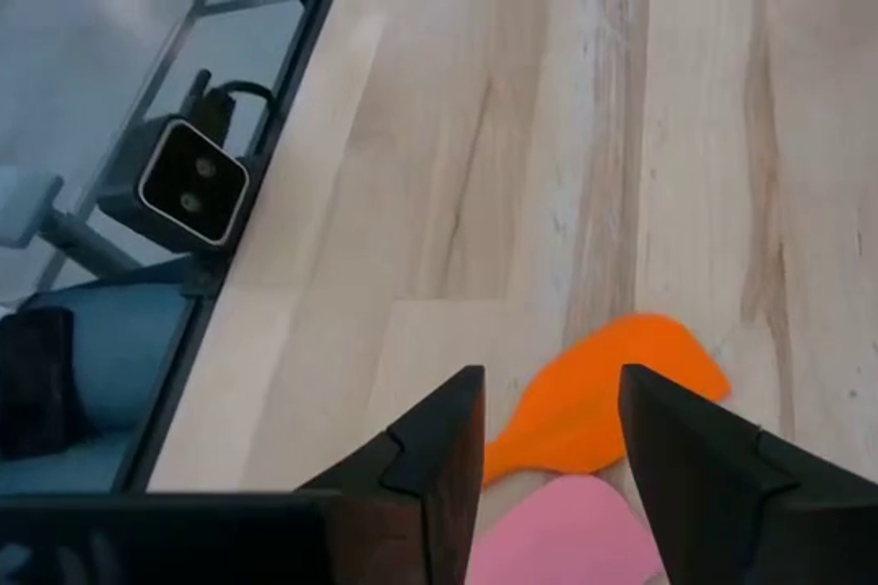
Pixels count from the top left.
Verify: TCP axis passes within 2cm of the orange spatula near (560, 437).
No.
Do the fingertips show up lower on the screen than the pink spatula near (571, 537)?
No.
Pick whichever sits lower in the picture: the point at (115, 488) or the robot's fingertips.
The point at (115, 488).
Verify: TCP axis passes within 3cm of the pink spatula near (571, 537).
No.
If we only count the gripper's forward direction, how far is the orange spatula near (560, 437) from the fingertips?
4.6cm.
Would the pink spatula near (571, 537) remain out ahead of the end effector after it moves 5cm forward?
No.
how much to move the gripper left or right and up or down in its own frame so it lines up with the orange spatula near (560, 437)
0.8cm to the right, 4.6cm down.
